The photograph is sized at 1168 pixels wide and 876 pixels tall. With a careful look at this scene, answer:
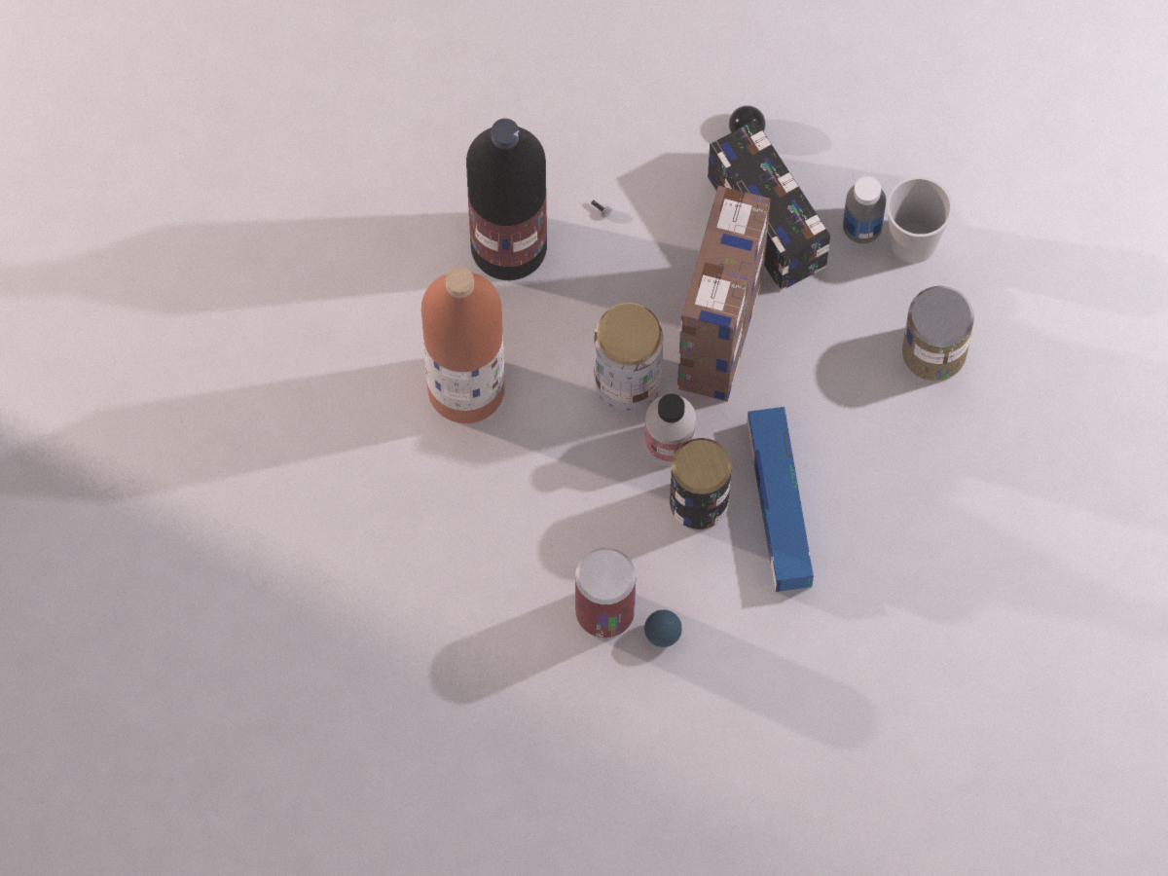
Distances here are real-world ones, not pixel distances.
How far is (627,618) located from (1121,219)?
0.761 metres

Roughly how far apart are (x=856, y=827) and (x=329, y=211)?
0.946 meters

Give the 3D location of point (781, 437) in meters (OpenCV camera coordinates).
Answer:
(0.221, -0.001, 5.222)

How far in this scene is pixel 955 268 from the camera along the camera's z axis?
533.8cm

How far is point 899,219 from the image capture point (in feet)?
17.502

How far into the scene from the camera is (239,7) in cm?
545.8

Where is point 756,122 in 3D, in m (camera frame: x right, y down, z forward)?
(0.197, -0.360, 5.303)

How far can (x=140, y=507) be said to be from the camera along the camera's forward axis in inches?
205.92

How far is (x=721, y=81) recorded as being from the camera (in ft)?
17.795

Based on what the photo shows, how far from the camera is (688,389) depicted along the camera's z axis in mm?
5276

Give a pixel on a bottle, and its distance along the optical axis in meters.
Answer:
[668,426], 5.165 meters

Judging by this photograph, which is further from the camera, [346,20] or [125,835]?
[346,20]

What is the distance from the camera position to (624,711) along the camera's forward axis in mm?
5144

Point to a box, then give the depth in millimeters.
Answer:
(788, 204), 5265 millimeters

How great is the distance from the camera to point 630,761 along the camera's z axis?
5.123m

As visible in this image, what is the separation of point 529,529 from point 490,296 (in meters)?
0.312

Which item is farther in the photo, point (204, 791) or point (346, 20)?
point (346, 20)

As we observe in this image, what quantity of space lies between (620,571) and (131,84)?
0.869 metres
